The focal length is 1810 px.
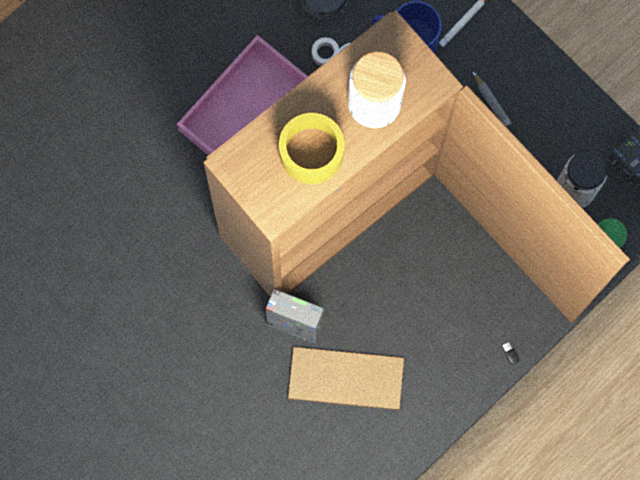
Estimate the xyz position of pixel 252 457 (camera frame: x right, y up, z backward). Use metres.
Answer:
(-0.117, -0.376, -3.125)

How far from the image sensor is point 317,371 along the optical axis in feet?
10.285

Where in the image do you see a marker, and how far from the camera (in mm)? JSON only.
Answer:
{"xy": [492, 101], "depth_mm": 3245}

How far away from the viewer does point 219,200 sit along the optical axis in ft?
9.347

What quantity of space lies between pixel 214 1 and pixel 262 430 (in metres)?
0.787

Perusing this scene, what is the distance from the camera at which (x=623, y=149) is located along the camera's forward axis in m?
3.183

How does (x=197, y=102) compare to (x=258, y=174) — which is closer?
(x=258, y=174)

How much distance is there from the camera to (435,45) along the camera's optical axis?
3.226m

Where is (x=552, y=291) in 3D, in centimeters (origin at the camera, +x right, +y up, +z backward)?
(40.2, -8.9, -312.8)

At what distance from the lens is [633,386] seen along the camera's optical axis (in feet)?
12.455

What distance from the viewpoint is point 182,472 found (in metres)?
3.118

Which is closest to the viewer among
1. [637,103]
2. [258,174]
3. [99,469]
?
[258,174]

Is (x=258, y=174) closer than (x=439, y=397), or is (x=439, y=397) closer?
(x=258, y=174)

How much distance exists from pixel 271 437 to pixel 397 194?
0.483 m

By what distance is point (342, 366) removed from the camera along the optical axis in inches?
123.51

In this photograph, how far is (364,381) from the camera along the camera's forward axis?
3.132 metres

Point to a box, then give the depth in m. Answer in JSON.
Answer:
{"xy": [294, 316], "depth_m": 3.001}

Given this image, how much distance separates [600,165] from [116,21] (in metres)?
0.913

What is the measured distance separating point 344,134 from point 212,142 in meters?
0.583
